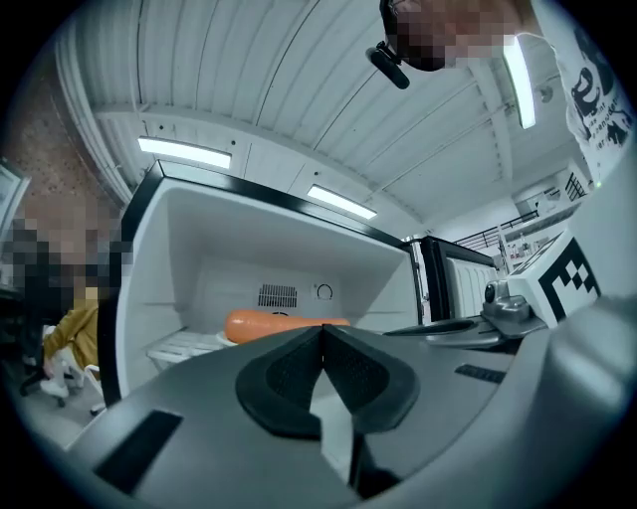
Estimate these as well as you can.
1. Estimate the camera's range to the sausage at (278, 324). I need it in m. Leave out the unit.
0.170
2. What's the difference between how far the surface at (194, 302) is and how far the surface at (282, 208) is from the camera (m)? Leave out the unit.
0.067
3. I need to know which is nearer the camera, the surface at (400, 304) or the surface at (343, 162).
surface at (400, 304)
4. How far does the surface at (382, 250) lie from the point of view of this shot (m)? Leave out the unit.
0.241
5. Has the surface at (214, 208) got more than 0.09 metres of space between it and the camera?
Yes.
6. is the camera less than 0.1 metres away from the surface at (396, 327)
No.
